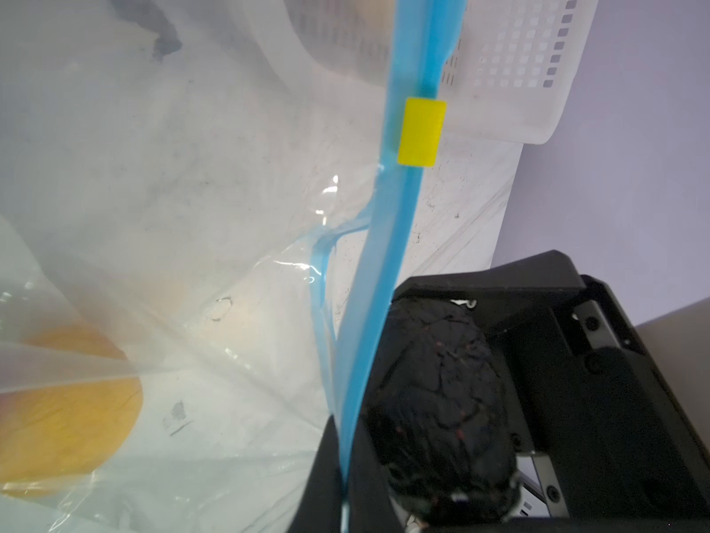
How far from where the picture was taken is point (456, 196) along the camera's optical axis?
1.430 feet

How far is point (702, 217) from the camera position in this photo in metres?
0.462

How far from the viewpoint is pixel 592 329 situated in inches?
5.12

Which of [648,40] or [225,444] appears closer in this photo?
[225,444]

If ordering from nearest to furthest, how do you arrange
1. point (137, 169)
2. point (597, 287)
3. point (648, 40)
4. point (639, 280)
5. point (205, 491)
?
1. point (597, 287)
2. point (137, 169)
3. point (205, 491)
4. point (648, 40)
5. point (639, 280)

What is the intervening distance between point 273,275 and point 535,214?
1.874ft

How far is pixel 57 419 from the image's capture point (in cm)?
17.9

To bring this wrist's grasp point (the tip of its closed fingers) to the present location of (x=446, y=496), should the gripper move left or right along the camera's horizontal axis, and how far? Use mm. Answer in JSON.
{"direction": "right", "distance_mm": 29}

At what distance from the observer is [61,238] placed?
6.04 inches

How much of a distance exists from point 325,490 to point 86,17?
0.679 feet

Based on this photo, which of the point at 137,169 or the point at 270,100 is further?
the point at 270,100

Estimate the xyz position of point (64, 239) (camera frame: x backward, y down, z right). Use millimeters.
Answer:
(-154, -14, -155)

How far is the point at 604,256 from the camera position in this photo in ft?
1.816

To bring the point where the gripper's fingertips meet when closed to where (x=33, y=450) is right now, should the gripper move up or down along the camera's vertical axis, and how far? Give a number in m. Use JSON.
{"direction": "down", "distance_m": 0.054}

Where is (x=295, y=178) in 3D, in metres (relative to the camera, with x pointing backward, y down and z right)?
(-0.241, -0.067, -0.048)

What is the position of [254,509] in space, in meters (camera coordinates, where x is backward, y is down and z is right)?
(-0.343, 0.260, -0.116)

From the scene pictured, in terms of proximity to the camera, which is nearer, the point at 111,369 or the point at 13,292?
the point at 13,292

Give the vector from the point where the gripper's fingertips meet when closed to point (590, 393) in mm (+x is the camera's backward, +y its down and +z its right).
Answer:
(-27, -3, 97)

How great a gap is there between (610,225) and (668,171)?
3.98 inches

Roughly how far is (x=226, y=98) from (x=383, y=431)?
197 millimetres

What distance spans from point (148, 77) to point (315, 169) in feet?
0.404

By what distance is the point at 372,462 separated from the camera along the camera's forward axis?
73 mm

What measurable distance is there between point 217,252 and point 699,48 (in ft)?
2.250

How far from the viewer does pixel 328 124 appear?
0.805ft

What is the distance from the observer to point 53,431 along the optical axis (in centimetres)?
18.0

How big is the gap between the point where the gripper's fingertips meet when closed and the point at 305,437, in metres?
0.314

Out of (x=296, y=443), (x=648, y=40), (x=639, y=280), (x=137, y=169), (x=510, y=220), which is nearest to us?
(x=137, y=169)
